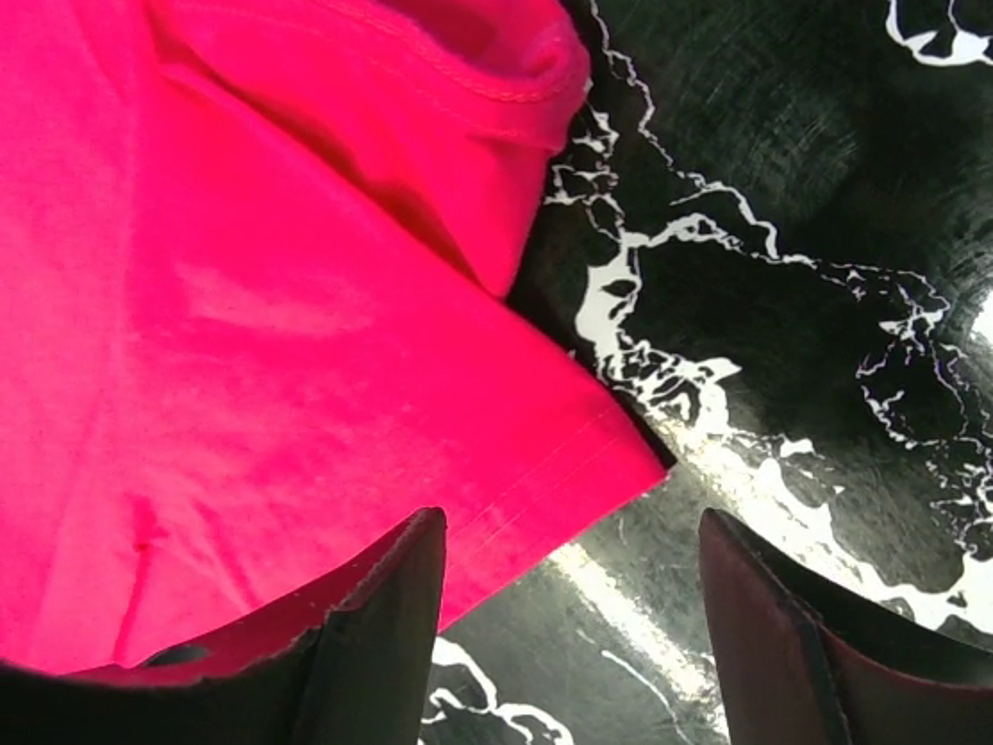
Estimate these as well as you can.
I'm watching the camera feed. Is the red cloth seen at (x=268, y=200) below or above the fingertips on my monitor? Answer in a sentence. In the image, the red cloth seen at (x=268, y=200) is above the fingertips.
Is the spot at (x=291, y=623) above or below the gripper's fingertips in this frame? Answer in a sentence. In the frame, the spot at (x=291, y=623) is below the gripper's fingertips.
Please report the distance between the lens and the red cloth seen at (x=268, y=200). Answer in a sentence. The estimated depth of the red cloth from the camera is 7.3 inches.
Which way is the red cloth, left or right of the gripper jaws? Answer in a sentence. To grasp the red cloth, the jaws have to slide left.
